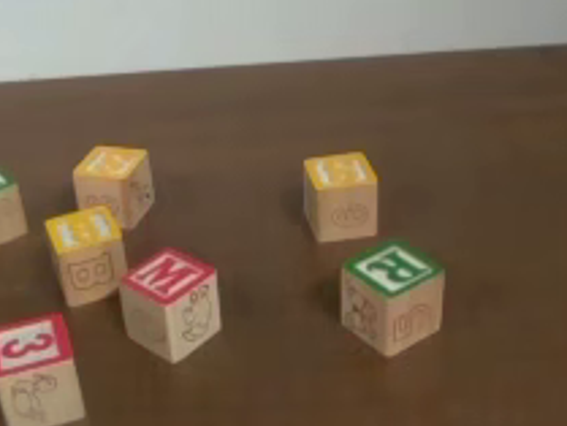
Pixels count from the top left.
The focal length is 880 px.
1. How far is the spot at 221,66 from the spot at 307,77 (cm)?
approximately 6.5 cm
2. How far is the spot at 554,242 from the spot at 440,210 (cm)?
approximately 5.6 cm
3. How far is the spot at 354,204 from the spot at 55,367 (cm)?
approximately 16.9 cm
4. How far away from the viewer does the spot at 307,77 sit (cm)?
approximately 60.5 cm
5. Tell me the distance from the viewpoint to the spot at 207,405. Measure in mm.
approximately 344 mm
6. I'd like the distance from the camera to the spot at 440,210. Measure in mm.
approximately 456 mm
